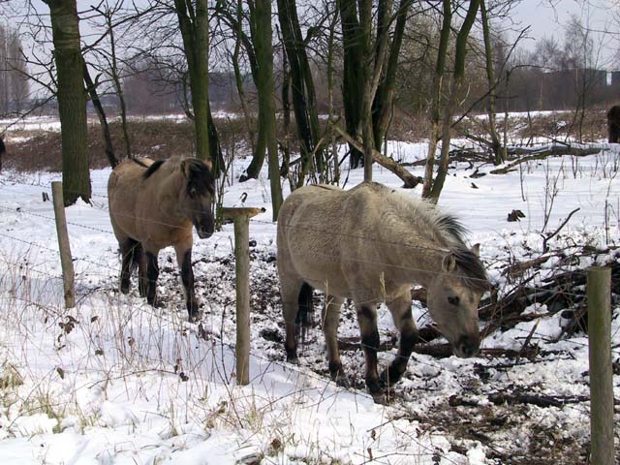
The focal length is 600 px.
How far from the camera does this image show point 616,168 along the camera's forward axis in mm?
12609

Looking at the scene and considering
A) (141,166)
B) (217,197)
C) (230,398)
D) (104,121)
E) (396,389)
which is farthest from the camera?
(104,121)

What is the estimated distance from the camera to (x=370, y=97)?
32.7 ft

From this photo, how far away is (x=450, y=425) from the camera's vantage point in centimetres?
433

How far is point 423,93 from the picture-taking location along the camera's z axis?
18.1 metres

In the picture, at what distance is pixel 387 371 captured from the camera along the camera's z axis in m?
4.88

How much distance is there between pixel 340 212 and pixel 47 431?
9.60 ft

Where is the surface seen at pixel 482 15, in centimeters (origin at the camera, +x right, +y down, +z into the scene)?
(438, -548, 1522)

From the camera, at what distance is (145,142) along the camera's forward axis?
1303 inches

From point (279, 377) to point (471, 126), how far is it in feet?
79.7

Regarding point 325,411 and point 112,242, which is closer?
point 325,411

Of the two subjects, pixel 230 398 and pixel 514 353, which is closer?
pixel 230 398

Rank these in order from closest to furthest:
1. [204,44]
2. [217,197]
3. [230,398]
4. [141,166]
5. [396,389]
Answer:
[230,398] < [396,389] < [141,166] < [204,44] < [217,197]

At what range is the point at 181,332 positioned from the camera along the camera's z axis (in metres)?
5.00

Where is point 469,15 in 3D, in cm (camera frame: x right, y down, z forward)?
(237, -323, 894)

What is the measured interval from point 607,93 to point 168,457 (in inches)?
1671

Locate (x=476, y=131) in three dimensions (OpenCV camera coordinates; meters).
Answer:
(7.58, -4.62, 27.44)

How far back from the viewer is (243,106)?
55.1 ft

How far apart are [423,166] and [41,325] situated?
13.4 meters

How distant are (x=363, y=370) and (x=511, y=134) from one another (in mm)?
26567

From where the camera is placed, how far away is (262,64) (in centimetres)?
1019

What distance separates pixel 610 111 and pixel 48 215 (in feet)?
52.4

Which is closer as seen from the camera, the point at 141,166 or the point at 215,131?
the point at 141,166
